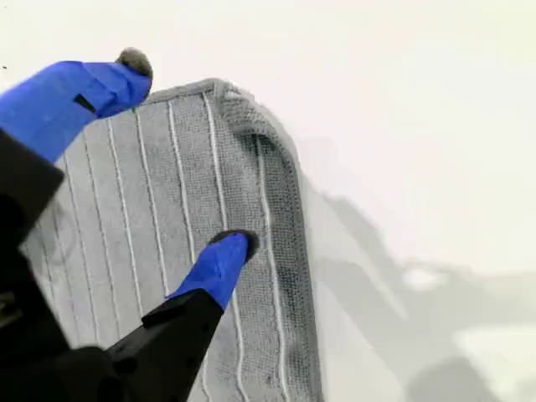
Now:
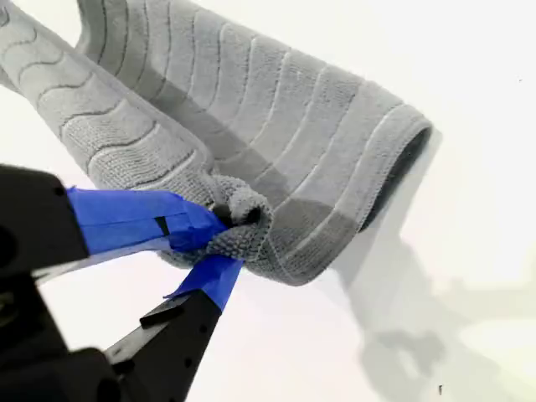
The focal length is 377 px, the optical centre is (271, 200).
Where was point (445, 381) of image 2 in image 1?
out of view
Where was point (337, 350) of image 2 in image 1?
out of view
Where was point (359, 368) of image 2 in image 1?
out of view
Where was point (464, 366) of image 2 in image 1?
out of view
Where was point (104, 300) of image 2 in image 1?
out of view
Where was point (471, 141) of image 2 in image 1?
out of view
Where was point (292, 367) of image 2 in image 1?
out of view
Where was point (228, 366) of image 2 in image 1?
out of view
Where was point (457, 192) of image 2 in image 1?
out of view
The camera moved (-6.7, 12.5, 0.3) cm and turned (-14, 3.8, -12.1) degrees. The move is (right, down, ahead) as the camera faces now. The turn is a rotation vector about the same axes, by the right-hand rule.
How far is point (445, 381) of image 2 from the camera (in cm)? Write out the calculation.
Same point in image 1: out of view, so can't triangulate
Depth by eye ≈ 19.6 cm
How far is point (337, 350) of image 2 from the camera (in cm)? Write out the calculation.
Same point in image 1: out of view, so can't triangulate
Depth by eye ≈ 22.4 cm
